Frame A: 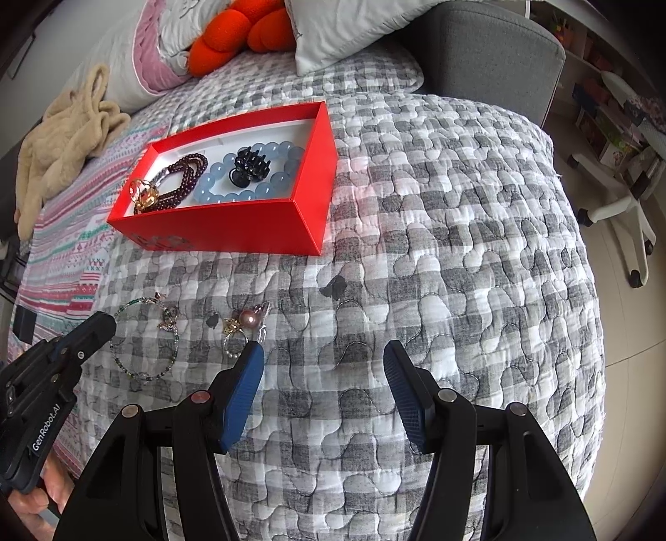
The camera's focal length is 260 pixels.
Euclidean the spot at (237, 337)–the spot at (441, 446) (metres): 0.134
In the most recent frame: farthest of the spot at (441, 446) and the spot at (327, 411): spot at (327, 411)
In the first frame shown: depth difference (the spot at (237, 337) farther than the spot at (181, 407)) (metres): 0.088
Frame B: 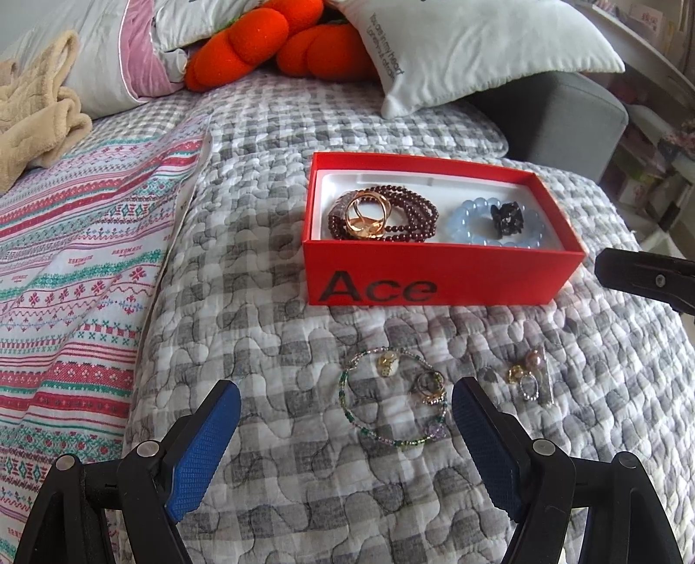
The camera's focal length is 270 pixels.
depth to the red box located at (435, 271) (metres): 0.181
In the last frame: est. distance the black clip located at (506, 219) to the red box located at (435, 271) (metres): 0.070
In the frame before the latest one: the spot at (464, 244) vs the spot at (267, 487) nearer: spot at (267, 487)
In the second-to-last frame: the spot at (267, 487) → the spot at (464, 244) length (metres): 0.195
